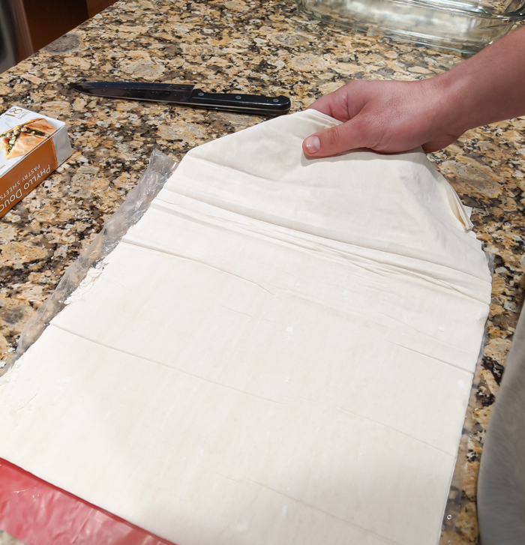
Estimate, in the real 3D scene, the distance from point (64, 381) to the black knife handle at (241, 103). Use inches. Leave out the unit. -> 14.7
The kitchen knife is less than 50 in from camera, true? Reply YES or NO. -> YES
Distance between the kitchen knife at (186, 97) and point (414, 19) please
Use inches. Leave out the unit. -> 13.5
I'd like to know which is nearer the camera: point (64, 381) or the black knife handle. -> point (64, 381)
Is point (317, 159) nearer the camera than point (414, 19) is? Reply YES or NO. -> YES
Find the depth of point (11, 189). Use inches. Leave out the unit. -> 22.4
